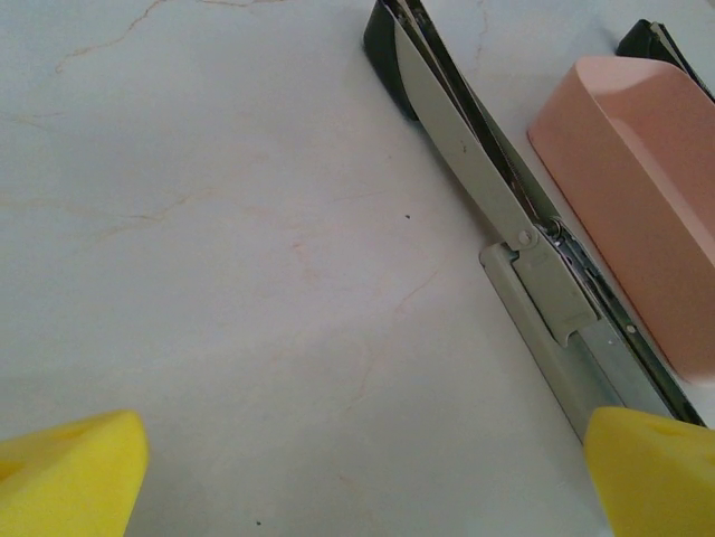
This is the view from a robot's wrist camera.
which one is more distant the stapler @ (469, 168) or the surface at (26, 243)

stapler @ (469, 168)

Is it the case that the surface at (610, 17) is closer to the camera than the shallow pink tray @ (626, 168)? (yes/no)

No

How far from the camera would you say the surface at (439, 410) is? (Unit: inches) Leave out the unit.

6

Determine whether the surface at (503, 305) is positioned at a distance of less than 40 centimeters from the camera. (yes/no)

Yes

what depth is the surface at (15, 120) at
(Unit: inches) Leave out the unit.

5

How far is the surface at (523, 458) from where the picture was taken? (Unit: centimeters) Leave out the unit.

16

